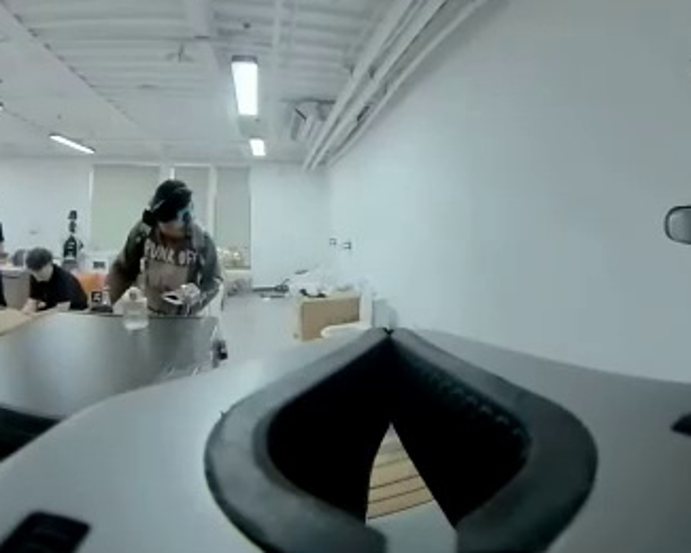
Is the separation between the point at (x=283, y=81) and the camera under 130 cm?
no
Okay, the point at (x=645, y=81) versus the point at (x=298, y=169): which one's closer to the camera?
point at (x=645, y=81)
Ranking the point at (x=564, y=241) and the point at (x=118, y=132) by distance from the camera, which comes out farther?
point at (x=118, y=132)
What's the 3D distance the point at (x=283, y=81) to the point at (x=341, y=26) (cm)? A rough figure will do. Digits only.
120
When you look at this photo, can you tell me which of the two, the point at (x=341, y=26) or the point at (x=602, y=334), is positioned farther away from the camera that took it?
point at (x=341, y=26)
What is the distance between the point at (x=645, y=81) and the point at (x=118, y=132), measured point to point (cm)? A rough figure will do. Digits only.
559
